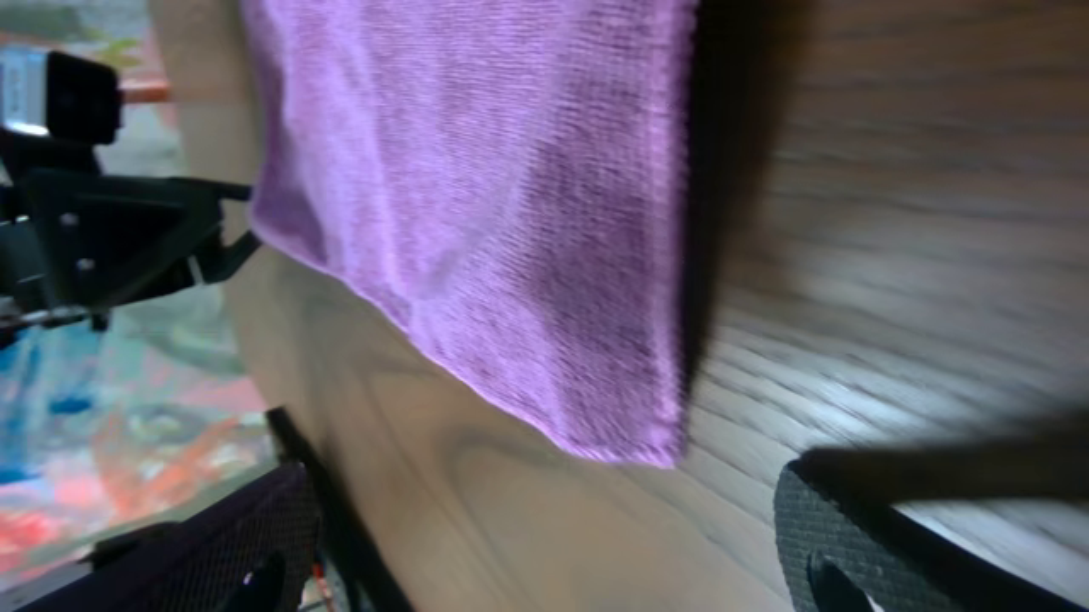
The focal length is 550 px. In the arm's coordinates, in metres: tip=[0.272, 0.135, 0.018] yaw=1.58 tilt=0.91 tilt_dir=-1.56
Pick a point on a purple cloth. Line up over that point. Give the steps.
Purple cloth: at (470, 186)
Spot straight below the gripper: (659, 436)
Error right in the image: about -0.071 m
Error up in the image: about 0.038 m
Image right, in the arm's axes = (cos(yaw), sin(yaw)) = (cos(1.58), sin(1.58)) = (-0.009, 1.000)
Image up, in the arm's axes = (-sin(yaw), cos(yaw)) = (-1.000, -0.009)
Move = error right * image right + error up * image up = -0.071 * (-0.009, 1.000) + 0.038 * (-1.000, -0.009) = (-0.037, -0.071) m
Goal = tip + move = (0.272, 0.135) + (-0.037, -0.071) = (0.235, 0.064) m
Length of the move = sqrt((-0.037)^2 + (-0.071)^2) = 0.080 m
Lined up already (within 0.02 m)? 0.080 >= 0.02, so no
